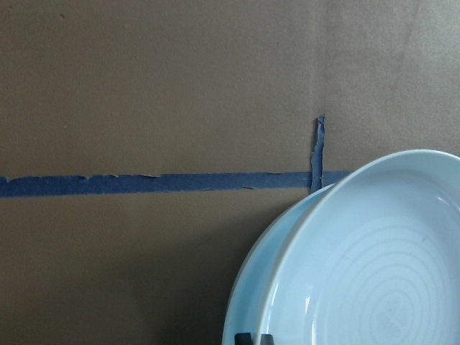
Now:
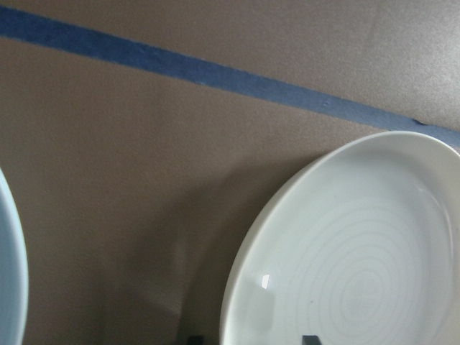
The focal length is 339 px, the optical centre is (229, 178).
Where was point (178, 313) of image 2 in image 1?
out of view
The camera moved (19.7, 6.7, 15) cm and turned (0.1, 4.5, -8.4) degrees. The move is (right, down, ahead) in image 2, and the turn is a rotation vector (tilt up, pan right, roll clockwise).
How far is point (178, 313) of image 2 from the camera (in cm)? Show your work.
Match in image 1: out of view, so can't triangulate
Depth ≈ 16.7 cm
